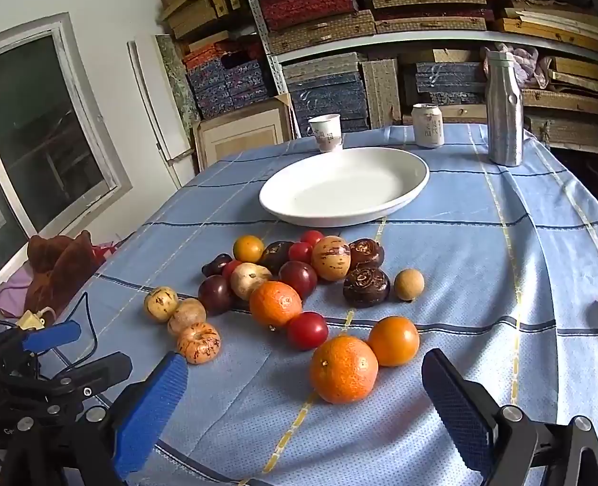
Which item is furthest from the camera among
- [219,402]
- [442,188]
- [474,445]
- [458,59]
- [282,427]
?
[458,59]

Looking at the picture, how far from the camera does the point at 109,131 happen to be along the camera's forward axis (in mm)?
1212

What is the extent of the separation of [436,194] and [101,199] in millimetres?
1521

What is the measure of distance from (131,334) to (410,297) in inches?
12.55

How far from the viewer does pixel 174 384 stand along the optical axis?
0.096 meters

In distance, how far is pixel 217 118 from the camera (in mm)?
1587

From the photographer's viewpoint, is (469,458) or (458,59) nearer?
(469,458)

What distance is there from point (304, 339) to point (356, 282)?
0.071 metres

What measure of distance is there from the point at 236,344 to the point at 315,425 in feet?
0.380

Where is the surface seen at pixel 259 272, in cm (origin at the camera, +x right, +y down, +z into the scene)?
(-4.1, 3.0, 29.7)

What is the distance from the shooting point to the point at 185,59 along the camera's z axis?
1514mm

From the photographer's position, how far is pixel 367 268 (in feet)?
0.868

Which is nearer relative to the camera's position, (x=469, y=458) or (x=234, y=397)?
(x=469, y=458)

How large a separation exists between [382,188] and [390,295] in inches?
8.54

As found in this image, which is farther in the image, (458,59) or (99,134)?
(99,134)

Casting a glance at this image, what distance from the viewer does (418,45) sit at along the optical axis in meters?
1.147

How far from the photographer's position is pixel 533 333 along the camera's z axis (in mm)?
170

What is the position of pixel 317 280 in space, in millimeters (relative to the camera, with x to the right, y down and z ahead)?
(19, 39, 303)

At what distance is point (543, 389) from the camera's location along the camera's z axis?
13.2cm

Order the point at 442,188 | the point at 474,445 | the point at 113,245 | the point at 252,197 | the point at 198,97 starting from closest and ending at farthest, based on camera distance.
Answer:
the point at 474,445 < the point at 442,188 < the point at 252,197 < the point at 113,245 < the point at 198,97

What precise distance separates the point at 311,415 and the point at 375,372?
0.055 metres

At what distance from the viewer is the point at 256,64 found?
1.432 meters

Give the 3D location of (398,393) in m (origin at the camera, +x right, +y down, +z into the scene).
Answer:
(0.069, 0.103, 0.175)
